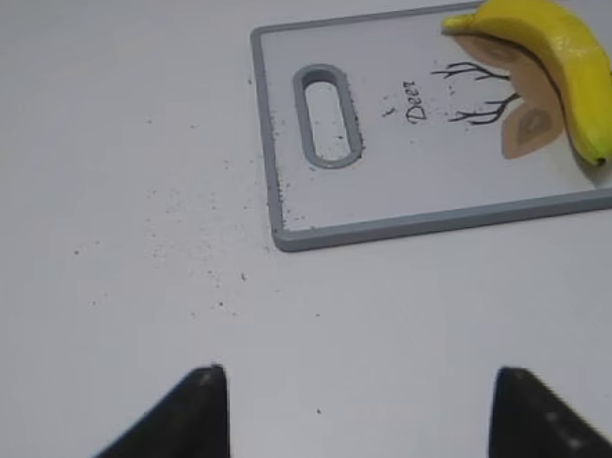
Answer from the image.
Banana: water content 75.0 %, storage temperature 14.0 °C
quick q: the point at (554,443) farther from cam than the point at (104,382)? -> nope
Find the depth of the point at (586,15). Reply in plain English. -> About 53.3 centimetres.
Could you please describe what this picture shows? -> A banana rests on a grey-edged cutting board with a deer design, on a pale surface scattered with small dark specks, with two blurry dark gripper fingers at the bottom edge.
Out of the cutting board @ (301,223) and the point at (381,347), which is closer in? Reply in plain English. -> The point at (381,347), I think.
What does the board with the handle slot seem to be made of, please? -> It looks like plastic.
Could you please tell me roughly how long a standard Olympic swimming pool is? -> A standard Olympic swimming pool is 50 metres long.
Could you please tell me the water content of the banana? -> The water content of the banana is 75.0 %.
